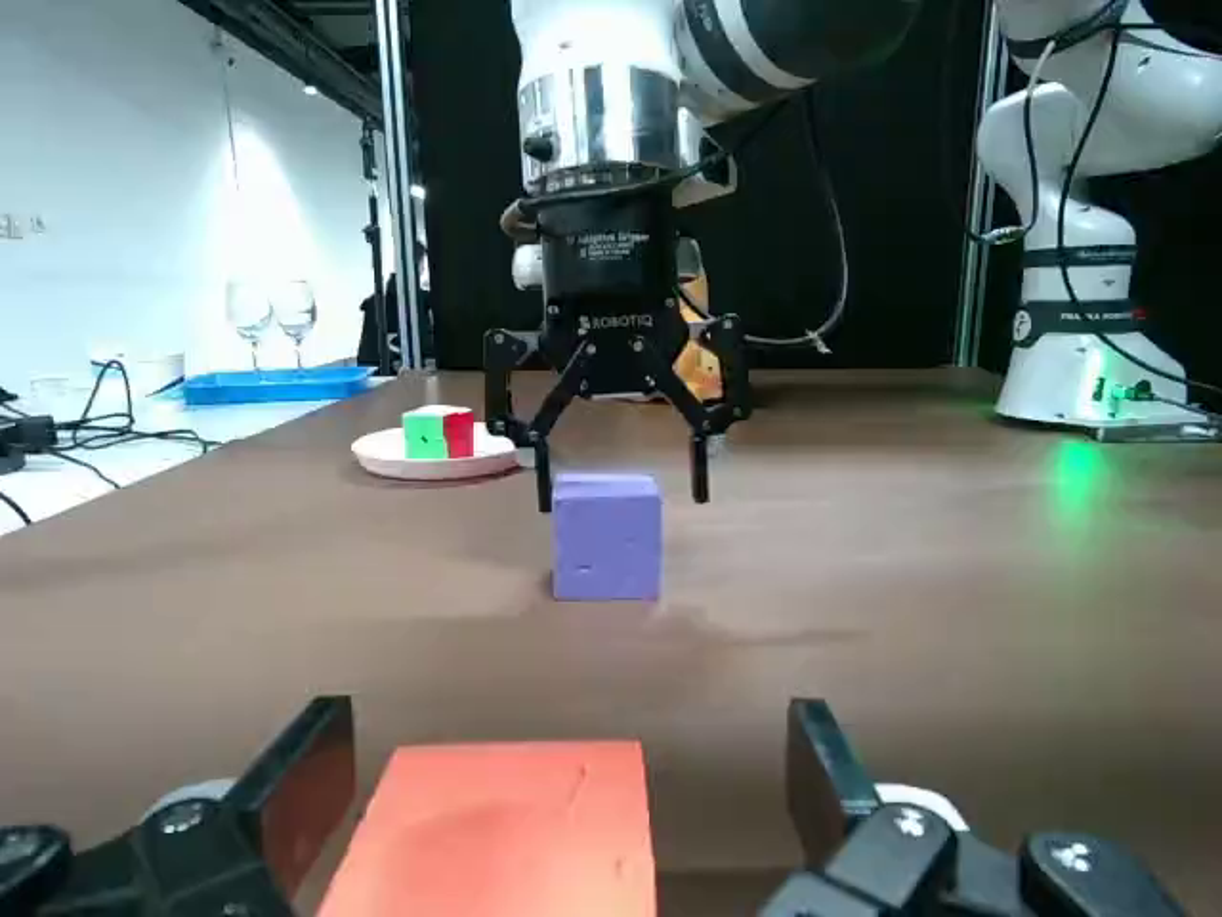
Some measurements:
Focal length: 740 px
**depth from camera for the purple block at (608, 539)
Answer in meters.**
0.410 m.

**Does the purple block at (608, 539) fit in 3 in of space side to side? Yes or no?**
Yes.

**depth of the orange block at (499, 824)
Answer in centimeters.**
15.7 cm.

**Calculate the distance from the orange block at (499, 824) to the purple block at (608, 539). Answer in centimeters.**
25.6 cm.

